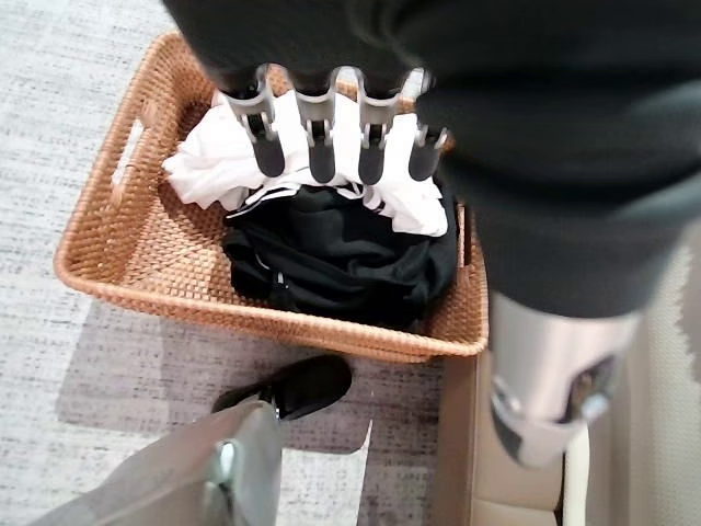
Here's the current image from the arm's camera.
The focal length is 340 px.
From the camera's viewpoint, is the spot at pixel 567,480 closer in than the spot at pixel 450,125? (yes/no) No.
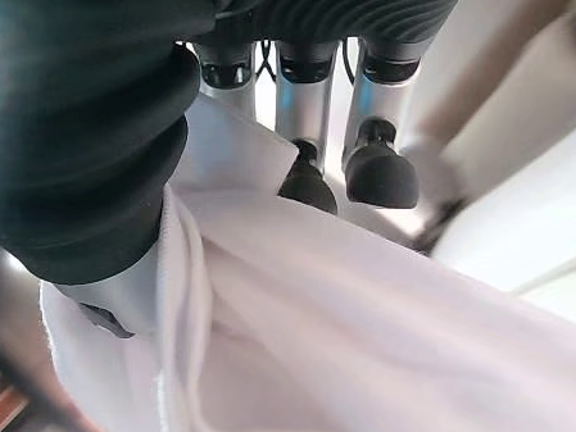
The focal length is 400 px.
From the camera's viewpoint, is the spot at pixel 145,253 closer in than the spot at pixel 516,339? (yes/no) Yes.
